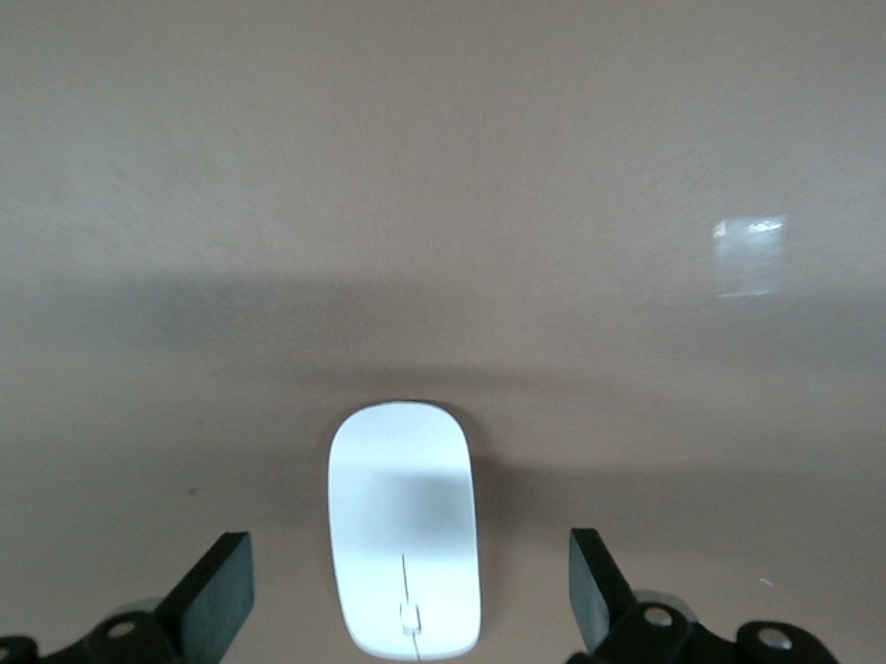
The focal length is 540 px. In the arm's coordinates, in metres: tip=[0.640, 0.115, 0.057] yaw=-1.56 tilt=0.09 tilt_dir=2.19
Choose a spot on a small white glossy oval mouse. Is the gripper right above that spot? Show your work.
Small white glossy oval mouse: pixel (404, 547)
Going straight down, the gripper lands at: (433, 465)
Offset right in the image ≈ -0.013 m
Offset up in the image ≈ -0.037 m
Image right, in the arm's axes = (cos(yaw), sin(yaw)) = (cos(-1.56), sin(-1.56)) = (0.011, -1.000)
Image up, in the arm's axes = (-sin(yaw), cos(yaw)) = (1.000, 0.011)
Move = offset right · image right + offset up · image up = -0.013 · (0.011, -1.000) + (-0.037) · (1.000, 0.011) = (-0.037, 0.013) m
New position = tip + move = (0.640, 0.115) + (-0.037, 0.013) = (0.603, 0.128) m
Distance to move = √((-0.037)² + 0.013²) = 0.039 m
Lined up (within 0.02 m)? 0.039 ≥ 0.02, so no
